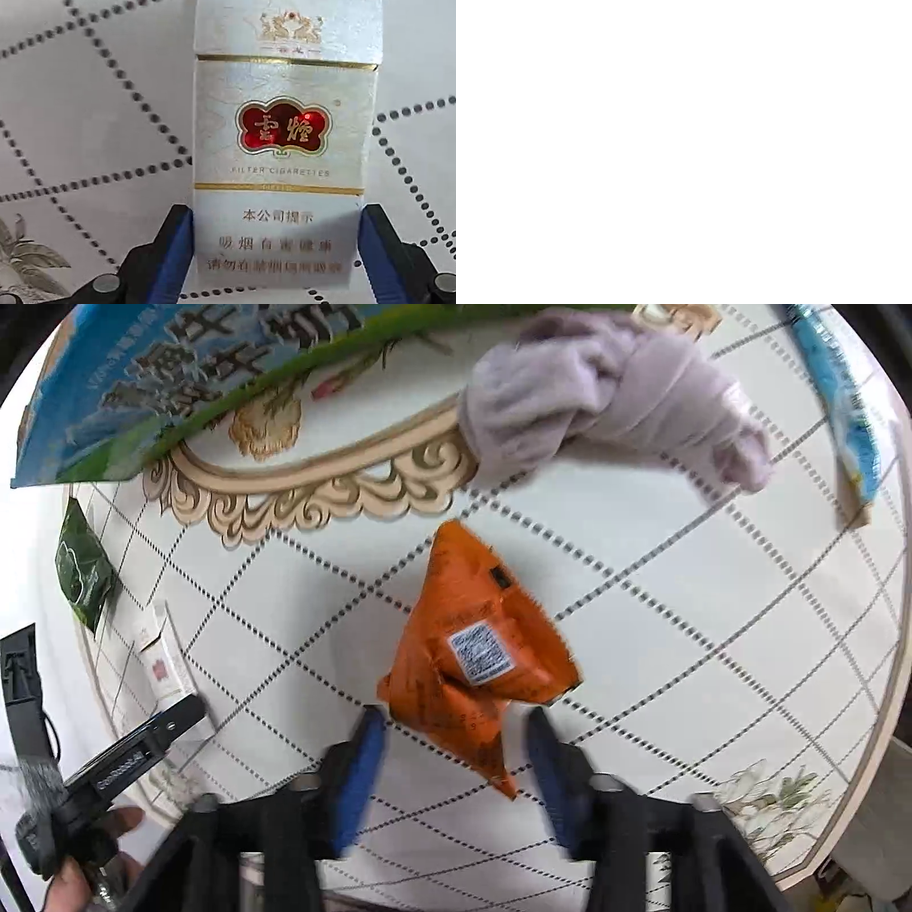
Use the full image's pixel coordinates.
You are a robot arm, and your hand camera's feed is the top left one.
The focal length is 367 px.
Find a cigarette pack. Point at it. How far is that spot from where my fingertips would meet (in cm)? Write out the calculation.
Where the fingertips would meet: pixel (273, 209), depth: about 13.1 cm
Cigarette pack: pixel (285, 140), depth: about 10.0 cm
Forward = object depth - fingertip depth = 10.0 - 13.1 = -3.1 cm
Right of the fingertips: about 0.3 cm
Down from the fingertips: about -2.8 cm
Total distance = sqrt(forward^2 + right^2 + down^2) = sqrt((-3.1)^2 + 0.3^2 + (-2.8)^2) = 4.2 cm
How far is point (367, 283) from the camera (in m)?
0.121
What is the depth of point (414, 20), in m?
0.104
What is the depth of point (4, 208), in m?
0.111
